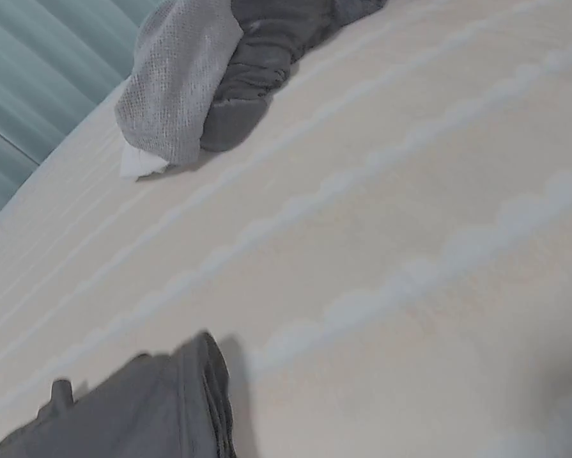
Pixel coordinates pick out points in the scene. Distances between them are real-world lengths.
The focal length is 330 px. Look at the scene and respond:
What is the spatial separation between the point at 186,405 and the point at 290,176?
154 millimetres

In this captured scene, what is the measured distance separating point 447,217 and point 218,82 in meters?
0.204

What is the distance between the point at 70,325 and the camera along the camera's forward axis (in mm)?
236

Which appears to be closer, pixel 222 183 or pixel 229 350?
pixel 229 350

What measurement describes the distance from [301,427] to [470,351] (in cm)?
6.9

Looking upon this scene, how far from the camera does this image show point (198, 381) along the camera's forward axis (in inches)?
4.91

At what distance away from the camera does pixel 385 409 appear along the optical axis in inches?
4.35

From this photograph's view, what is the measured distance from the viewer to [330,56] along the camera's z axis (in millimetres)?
319

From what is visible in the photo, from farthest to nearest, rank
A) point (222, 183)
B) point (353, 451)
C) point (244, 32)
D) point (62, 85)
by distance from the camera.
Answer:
point (62, 85), point (244, 32), point (222, 183), point (353, 451)

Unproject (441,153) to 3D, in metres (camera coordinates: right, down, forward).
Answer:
(0.082, -0.041, 0.181)

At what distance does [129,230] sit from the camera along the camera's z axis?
286 mm

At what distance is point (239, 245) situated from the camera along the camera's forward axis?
0.202 meters

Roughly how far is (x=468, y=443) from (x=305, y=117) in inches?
9.10

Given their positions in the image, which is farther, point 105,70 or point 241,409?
point 105,70

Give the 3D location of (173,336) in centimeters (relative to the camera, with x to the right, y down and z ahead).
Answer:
(-6.3, 6.0, 17.6)

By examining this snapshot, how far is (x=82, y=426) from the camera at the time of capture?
132 millimetres

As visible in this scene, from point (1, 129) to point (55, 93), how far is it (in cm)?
32.6

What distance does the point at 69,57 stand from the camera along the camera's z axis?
1175 millimetres

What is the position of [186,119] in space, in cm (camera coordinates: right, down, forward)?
(-7.5, -9.0, 26.5)

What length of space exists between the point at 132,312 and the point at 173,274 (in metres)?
0.040

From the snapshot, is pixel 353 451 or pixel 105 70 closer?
pixel 353 451

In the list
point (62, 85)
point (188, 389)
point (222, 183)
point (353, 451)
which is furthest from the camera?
point (62, 85)

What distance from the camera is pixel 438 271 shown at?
0.140m
